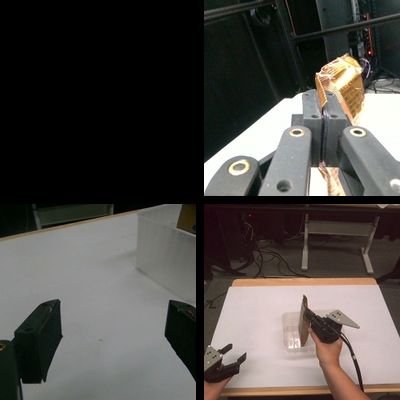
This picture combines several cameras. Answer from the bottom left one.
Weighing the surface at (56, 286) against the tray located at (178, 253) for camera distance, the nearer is the tray located at (178, 253).
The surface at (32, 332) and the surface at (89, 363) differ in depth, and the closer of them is the surface at (32, 332).
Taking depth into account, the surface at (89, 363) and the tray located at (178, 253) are 7.0 in apart.
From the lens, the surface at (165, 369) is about 7.2 in away.
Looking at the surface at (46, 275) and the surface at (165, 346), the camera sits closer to the surface at (165, 346).
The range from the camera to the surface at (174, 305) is 3.7 in.
